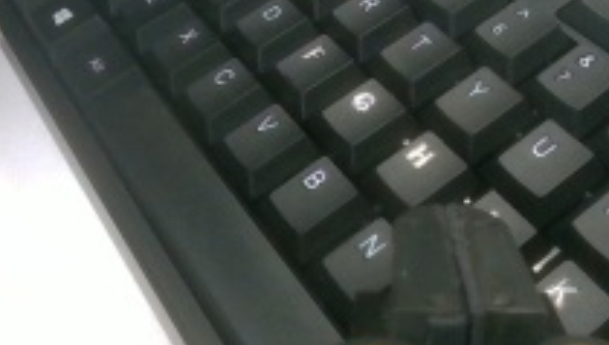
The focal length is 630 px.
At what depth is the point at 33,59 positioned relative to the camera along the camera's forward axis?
174 millimetres

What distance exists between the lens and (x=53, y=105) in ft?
0.54

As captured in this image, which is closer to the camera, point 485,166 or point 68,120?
point 485,166

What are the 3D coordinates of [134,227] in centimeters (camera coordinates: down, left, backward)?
(1.2, 3.5, -13.6)

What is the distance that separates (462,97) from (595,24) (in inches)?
1.36

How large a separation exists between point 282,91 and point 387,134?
29 millimetres

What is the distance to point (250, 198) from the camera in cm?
13.0

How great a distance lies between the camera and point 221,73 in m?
0.15

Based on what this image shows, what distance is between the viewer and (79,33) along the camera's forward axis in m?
0.17

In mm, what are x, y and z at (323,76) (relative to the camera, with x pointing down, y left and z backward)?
(-21, -5, -139)

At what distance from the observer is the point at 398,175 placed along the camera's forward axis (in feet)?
0.39

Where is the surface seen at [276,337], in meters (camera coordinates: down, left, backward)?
(0.029, 0.005, -0.110)

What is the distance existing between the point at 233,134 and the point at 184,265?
0.096 ft

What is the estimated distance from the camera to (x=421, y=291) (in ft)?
0.25

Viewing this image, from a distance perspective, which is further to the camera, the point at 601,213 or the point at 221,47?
the point at 221,47

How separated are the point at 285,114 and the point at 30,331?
0.240 ft

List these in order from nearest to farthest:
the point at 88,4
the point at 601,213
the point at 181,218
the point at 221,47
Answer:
the point at 601,213 < the point at 181,218 < the point at 221,47 < the point at 88,4

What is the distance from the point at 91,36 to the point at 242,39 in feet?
0.14

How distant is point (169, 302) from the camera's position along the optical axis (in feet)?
0.41

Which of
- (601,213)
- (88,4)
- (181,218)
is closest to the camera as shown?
(601,213)

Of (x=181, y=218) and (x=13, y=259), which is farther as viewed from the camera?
(x=13, y=259)

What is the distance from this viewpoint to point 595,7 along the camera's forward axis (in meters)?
0.13

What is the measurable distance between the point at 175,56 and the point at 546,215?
93 millimetres
